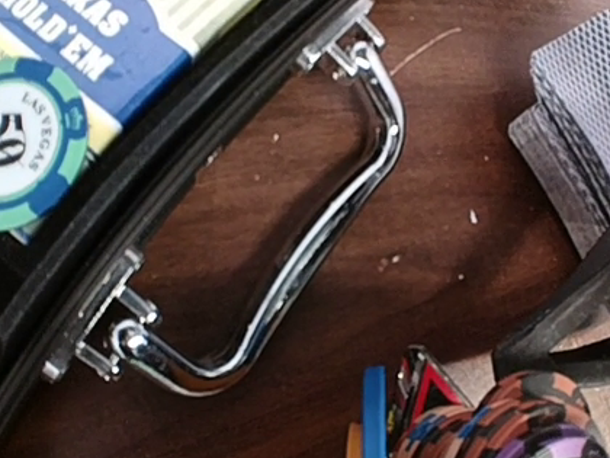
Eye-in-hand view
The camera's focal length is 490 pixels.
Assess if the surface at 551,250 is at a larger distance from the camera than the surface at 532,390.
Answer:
yes
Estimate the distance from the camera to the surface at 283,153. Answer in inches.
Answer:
5.7
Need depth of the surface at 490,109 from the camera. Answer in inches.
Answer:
6.8
